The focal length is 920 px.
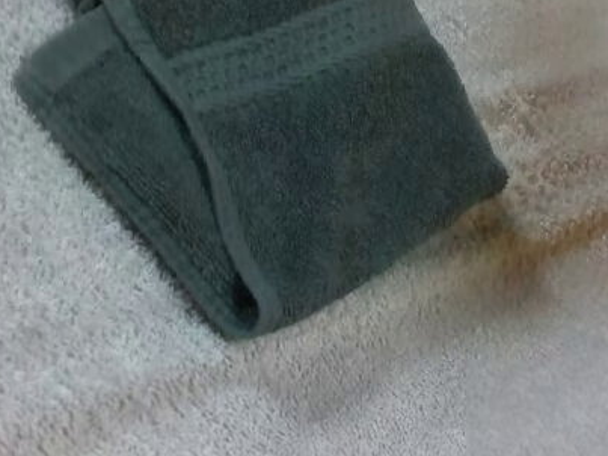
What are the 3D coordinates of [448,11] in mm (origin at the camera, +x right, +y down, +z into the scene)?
(65, -97, 411)

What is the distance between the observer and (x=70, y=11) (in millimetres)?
319

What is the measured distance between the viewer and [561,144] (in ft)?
1.410

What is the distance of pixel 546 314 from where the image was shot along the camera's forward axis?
1.281ft

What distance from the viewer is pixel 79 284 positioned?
0.290m

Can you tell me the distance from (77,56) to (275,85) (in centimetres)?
6.8

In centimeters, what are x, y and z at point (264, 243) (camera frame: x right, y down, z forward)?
(-1.3, 0.5, 31.2)

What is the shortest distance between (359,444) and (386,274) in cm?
6.8

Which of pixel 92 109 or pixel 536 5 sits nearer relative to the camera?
pixel 92 109

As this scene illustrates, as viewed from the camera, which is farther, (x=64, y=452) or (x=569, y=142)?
(x=569, y=142)

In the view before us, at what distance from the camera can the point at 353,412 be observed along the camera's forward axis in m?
0.325

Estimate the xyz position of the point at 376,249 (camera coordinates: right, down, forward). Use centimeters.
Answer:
(2.7, 0.8, 33.8)

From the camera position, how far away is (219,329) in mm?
309

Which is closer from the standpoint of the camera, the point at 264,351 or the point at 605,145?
the point at 264,351

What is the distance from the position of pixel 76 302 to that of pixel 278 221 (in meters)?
0.071

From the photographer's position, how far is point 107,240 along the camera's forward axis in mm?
299

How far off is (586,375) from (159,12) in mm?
230

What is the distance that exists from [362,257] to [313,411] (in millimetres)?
58

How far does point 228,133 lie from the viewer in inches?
12.54

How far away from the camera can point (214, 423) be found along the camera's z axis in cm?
29.8

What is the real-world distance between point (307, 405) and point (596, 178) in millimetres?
202
